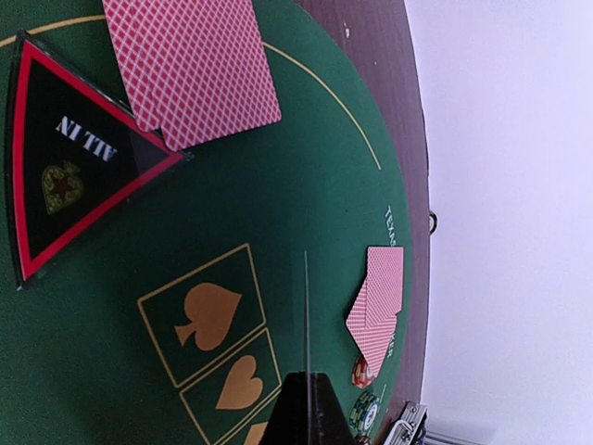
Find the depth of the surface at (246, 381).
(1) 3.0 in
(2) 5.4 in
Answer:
(2) 5.4 in
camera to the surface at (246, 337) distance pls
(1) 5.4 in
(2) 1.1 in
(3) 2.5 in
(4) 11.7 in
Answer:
(1) 5.4 in
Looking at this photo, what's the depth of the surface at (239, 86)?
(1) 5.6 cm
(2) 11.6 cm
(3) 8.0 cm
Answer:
(2) 11.6 cm
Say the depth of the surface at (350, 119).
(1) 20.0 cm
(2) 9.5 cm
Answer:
(1) 20.0 cm
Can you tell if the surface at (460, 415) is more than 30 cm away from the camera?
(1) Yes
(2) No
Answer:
(1) Yes
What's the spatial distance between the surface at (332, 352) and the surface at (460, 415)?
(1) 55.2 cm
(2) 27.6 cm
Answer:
(1) 55.2 cm
